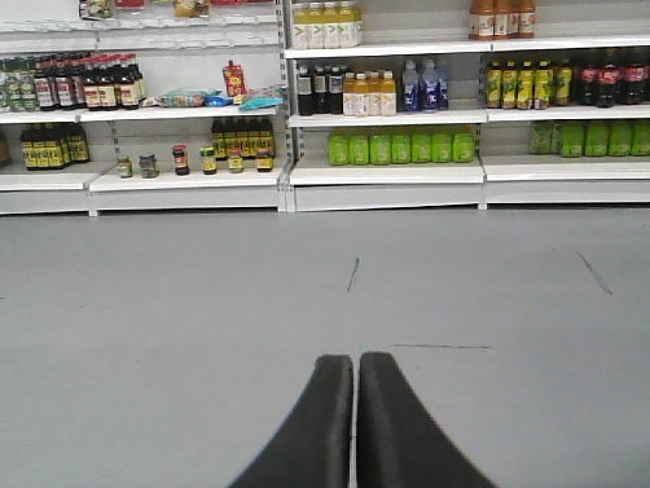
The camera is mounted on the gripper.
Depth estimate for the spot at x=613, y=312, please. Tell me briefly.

1.95 m or so.

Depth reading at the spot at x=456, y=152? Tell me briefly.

2.98 m, roughly.

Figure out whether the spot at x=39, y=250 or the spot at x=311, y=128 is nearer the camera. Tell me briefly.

the spot at x=39, y=250

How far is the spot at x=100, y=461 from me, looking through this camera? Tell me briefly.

Depth: 1.49 m.

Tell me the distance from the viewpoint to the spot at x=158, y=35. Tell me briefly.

Close to 3.12 m.

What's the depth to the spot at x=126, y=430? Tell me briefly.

Roughly 1.59 m from the viewpoint.

